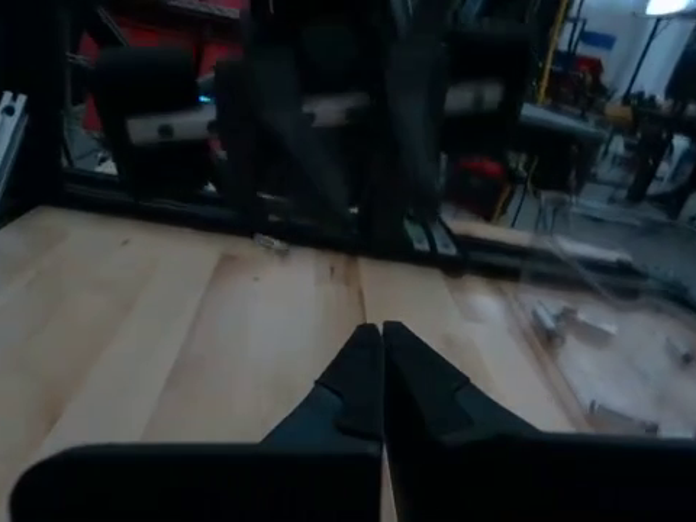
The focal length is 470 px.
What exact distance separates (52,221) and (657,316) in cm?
63.8

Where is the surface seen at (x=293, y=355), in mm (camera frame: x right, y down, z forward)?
(-39, 68, 337)

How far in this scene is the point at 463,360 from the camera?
0.378 m

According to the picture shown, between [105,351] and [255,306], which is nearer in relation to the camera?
[105,351]

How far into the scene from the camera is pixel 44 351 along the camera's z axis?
0.285 meters

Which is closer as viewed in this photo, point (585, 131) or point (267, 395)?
point (267, 395)

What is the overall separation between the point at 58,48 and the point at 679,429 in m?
0.599

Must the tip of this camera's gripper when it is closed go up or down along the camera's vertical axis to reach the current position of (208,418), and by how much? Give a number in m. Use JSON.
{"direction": "down", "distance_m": 0.072}

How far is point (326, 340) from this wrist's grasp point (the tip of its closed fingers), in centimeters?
25.7

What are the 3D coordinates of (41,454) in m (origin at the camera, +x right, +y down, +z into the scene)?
(-0.151, 0.095, 0.223)

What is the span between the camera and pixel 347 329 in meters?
0.383

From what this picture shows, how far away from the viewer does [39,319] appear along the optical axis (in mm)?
310

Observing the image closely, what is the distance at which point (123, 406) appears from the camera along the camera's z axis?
261mm

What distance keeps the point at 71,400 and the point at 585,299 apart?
496 mm

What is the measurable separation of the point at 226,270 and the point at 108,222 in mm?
141

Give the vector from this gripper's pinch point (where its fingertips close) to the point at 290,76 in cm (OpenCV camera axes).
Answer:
(-2.7, -8.8, 6.7)

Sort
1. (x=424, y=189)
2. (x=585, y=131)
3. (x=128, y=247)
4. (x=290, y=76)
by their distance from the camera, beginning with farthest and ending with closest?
(x=585, y=131)
(x=128, y=247)
(x=290, y=76)
(x=424, y=189)

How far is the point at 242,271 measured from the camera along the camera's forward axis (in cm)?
43.0

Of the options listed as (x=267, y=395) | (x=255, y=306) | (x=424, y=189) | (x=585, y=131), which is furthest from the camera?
(x=585, y=131)

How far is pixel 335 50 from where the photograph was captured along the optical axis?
0.197 metres

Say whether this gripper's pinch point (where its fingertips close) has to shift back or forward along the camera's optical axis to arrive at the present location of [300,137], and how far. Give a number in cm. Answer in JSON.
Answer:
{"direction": "forward", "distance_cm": 5.3}

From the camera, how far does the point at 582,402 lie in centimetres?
36.2

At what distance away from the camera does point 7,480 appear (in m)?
0.208

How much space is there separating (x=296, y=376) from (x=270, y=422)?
47 millimetres

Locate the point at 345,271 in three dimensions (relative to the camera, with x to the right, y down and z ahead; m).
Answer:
(-0.003, 0.011, 0.474)

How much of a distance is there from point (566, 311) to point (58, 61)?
531 millimetres
